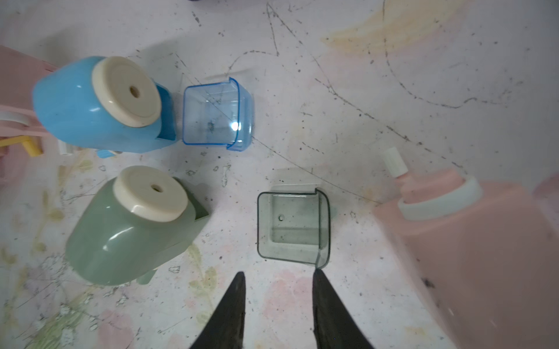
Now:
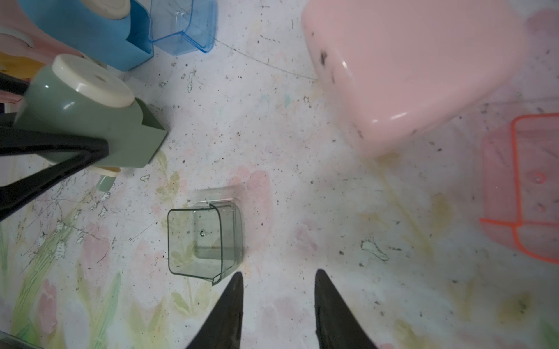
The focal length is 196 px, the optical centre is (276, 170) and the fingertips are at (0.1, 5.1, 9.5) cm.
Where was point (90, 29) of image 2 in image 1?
[119, 137]
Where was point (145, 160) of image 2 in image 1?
[177, 256]
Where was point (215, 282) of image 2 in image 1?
out of view
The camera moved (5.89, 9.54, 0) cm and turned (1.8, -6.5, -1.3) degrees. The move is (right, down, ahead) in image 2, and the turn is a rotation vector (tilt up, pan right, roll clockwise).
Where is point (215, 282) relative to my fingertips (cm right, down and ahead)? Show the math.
Same point in image 1: out of view, so can't triangulate
Depth by eye ~ 16.7 cm
Right of the camera ~ -5.2 cm
Down from the camera ~ 8.9 cm
Offset = (right, down, depth) - fingertips = (-5.2, 8.9, 16.7) - (0.1, 5.1, 9.5) = (-5.3, 3.8, 7.2) cm
Between the fingers? no
